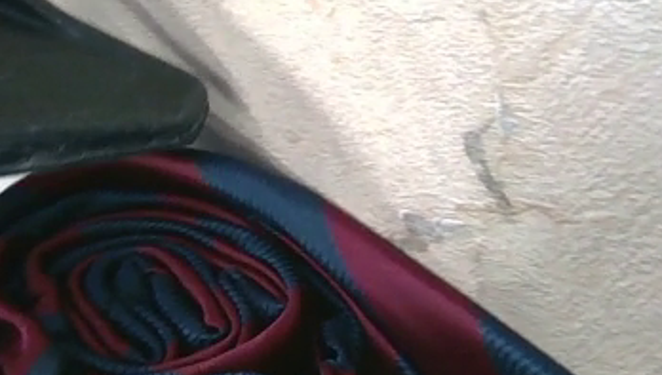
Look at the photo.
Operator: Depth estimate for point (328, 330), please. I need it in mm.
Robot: 134
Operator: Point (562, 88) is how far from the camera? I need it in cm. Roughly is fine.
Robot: 9
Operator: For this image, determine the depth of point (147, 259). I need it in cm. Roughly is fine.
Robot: 14
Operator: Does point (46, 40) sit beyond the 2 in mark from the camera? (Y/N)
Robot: Y
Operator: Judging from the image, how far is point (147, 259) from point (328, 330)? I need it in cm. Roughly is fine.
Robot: 3
